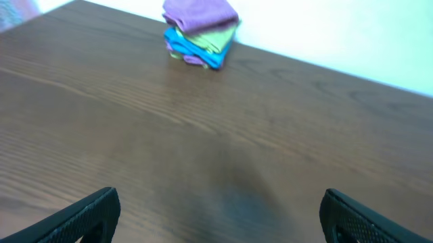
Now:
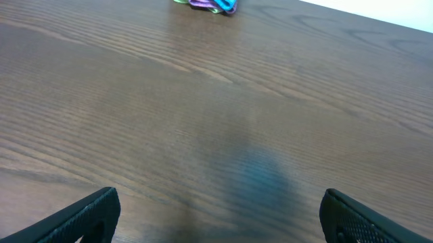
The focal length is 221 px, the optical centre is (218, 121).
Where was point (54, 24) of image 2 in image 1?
[73, 80]
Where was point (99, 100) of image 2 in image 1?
[111, 149]
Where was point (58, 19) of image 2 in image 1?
[76, 76]
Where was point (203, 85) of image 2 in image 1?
[194, 136]
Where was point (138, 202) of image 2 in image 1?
[141, 235]
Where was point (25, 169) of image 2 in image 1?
[55, 208]
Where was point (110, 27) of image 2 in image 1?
[119, 82]
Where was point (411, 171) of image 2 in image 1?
hidden
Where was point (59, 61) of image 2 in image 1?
[78, 114]
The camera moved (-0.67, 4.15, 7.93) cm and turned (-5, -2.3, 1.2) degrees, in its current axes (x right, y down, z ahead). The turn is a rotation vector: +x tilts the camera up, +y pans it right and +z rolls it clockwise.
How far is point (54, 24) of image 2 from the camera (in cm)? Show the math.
In image 1: (73, 80)
Lens distortion: small
Corrected for the turn = (73, 80) rotated by (5, 2.3, -1.2) degrees = (82, 64)
Disparity in y = 64 − 24 = 40 px
Pixels from centre = 64 − 121 = -57 px
Depth = (focal length × move down − pixels from centre × move ahead) ÷ disparity = (221 × 4.15 − (-57) × 7.93) ÷ 40 = (917.15 − (-452.01)) ÷ 40 = 1369.16 ÷ 40 = 34.2 cm
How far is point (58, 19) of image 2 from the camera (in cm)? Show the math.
In image 1: (76, 76)
Lens distortion: small
Corrected for the turn = (76, 76) rotated by (5, 2.3, -1.2) degrees = (84, 60)
Disparity in y = 60 − 19 = 41 px
Pixels from centre = 60 − 121 = -61 px
Depth = (focal length × move down − pixels from centre × move ahead) ÷ disparity = (221 × 4.15 − (-61) × 7.93) ÷ 41 = (917.15 − (-483.73)) ÷ 41 = 1400.88 ÷ 41 = 34.2 cm
